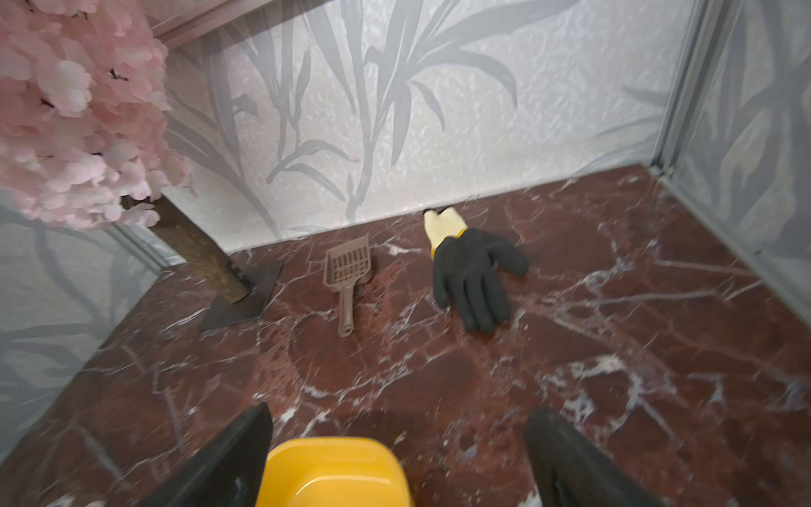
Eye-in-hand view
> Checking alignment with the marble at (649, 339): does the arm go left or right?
Right.
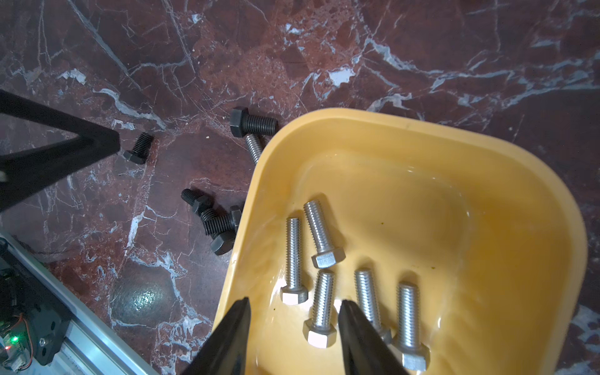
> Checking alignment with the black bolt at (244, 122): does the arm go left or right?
Left.
